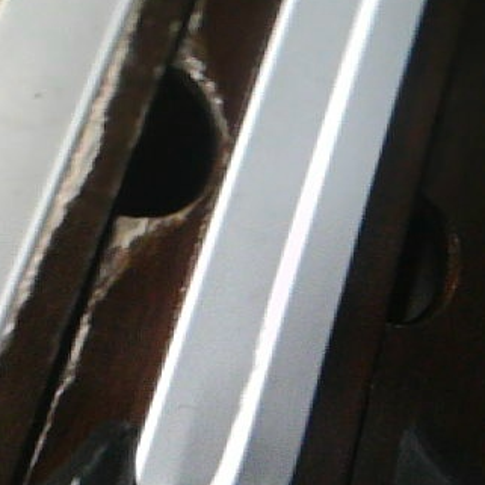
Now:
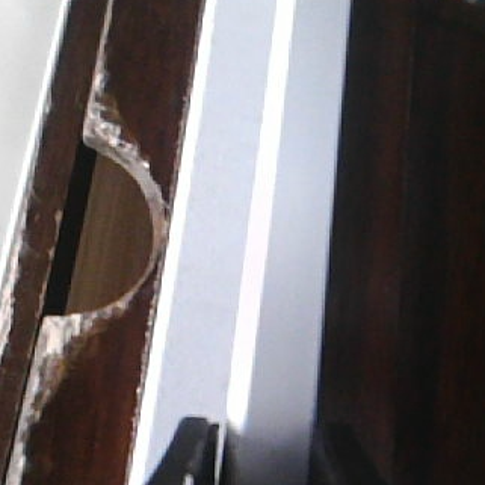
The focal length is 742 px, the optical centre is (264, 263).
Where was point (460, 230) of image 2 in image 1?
out of view
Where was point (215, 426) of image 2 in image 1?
moved
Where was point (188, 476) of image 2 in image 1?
on the gripper
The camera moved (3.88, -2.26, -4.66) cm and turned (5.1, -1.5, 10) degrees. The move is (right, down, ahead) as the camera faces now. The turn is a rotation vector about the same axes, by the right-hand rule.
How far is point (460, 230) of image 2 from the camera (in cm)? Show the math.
Match in image 1: out of view, so can't triangulate
Depth by eye ≈ 29.3 cm
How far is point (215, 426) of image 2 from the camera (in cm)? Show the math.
Match in image 1: it moved, so can't triangulate
Depth by eye ≈ 11.0 cm
